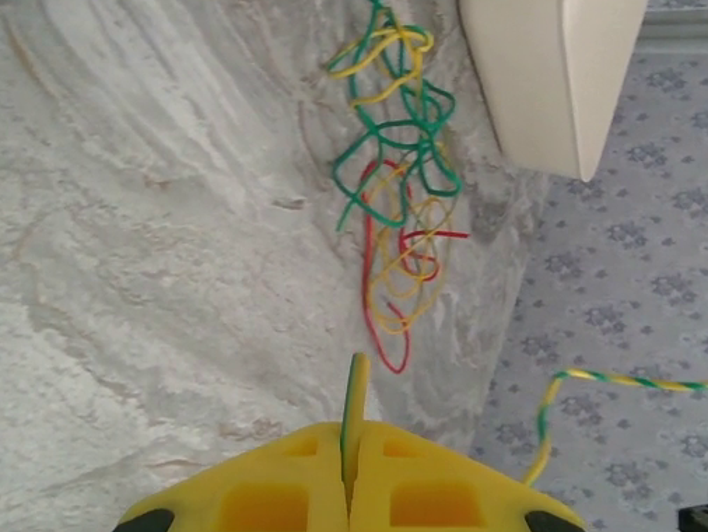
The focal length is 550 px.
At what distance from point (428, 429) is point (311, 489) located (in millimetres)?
466

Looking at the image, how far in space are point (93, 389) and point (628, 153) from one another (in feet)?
2.45

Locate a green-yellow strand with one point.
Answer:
(356, 396)

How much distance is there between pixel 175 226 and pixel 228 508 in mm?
162

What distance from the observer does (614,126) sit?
0.77 meters

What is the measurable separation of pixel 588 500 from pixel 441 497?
26.36 inches

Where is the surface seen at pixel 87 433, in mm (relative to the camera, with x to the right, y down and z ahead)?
(-99, 62, 201)

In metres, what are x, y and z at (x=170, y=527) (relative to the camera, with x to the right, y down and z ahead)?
(-0.021, 0.029, 0.061)

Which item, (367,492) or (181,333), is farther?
(181,333)

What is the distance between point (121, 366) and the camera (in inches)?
8.17

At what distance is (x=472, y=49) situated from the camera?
0.40 meters

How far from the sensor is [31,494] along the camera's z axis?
0.613 ft

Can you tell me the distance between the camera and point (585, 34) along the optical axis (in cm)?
57.9

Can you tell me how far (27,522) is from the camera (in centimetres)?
18.8

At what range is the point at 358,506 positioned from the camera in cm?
6.6

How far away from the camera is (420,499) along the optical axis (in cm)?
7.3

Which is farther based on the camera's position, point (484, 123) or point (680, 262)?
point (680, 262)

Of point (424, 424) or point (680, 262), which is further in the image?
point (680, 262)
